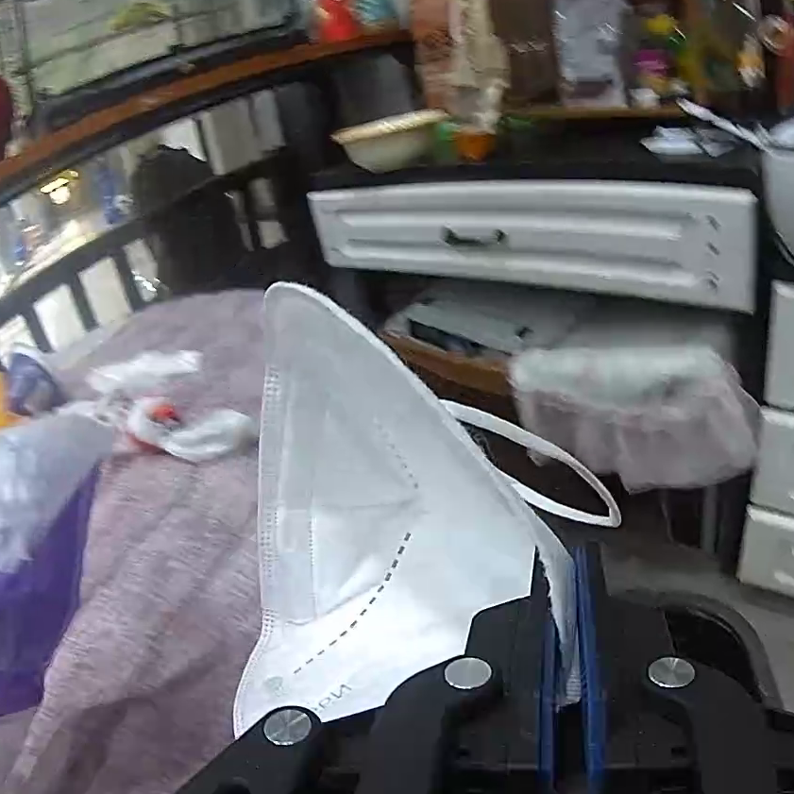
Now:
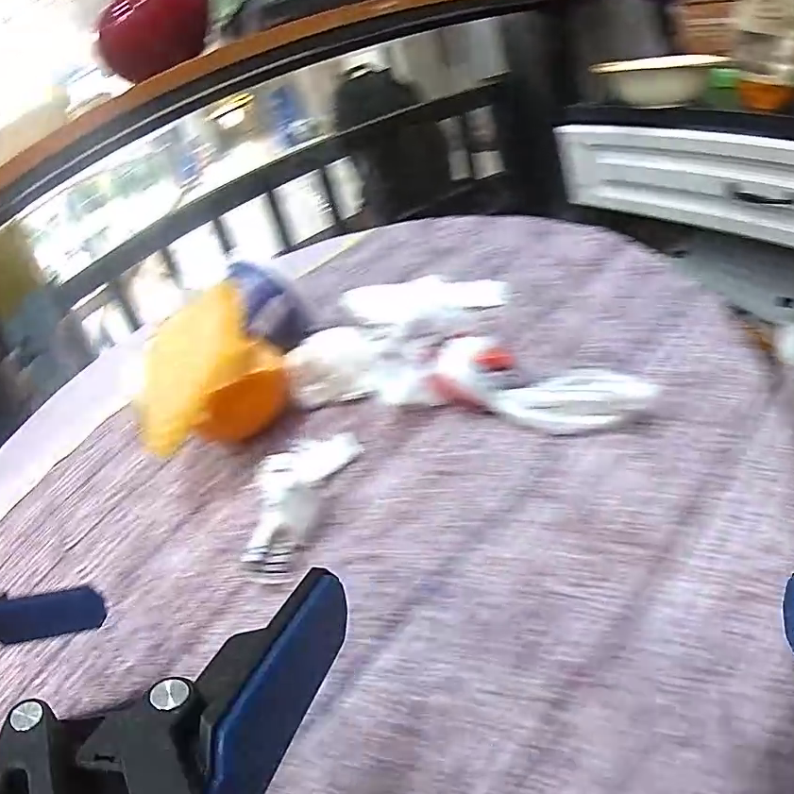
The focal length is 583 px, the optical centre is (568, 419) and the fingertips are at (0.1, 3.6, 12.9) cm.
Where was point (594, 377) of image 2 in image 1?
[224, 416]
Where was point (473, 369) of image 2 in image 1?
[148, 421]
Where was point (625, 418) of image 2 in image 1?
[236, 446]
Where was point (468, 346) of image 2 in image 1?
[143, 405]
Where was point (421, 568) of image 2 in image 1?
[105, 565]
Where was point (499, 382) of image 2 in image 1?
[168, 429]
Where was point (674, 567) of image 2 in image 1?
[239, 544]
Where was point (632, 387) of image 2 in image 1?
[238, 420]
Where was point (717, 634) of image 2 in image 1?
[253, 588]
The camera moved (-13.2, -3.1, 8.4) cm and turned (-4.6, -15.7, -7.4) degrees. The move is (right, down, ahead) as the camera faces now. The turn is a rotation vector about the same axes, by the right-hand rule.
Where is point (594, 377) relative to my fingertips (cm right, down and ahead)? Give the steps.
Same point in image 1: (224, 416)
Lens distortion: too large to triangulate
Estimated depth: about 27.9 cm
Right of the camera = (x - centre x) * depth / focal length = (594 - 568) * 27.9 / 583 = 1.2 cm
Down from the camera = (y - centre y) * depth / focal length = (377 - 419) * 27.9 / 583 = -2.0 cm
From the fingertips = (right, down, depth) - fingertips = (1.2, -2.0, 27.9) - (0.1, 3.6, 12.9) = (1.1, -5.6, 15.0) cm
Is that point where the fingertips would close? no
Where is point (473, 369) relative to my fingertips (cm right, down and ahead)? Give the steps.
Same point in image 1: (148, 421)
Lens distortion: too large to triangulate
Estimated depth: about 28.8 cm
Right of the camera = (x - centre x) * depth / focal length = (473 - 568) * 28.8 / 583 = -4.7 cm
Down from the camera = (y - centre y) * depth / focal length = (369 - 419) * 28.8 / 583 = -2.5 cm
From the fingertips = (right, down, depth) - fingertips = (-4.7, -2.5, 28.8) - (0.1, 3.6, 12.9) = (-4.8, -6.1, 15.9) cm
Is that point where the fingertips would close? no
